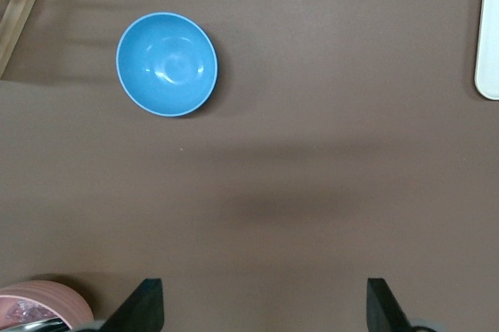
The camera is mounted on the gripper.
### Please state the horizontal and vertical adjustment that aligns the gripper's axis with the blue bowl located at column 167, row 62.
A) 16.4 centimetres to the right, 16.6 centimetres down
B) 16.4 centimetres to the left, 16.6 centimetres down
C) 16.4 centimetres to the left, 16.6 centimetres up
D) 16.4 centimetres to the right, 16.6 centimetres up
C

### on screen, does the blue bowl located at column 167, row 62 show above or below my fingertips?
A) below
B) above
B

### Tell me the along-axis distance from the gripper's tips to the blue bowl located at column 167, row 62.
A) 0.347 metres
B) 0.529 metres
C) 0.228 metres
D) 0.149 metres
A

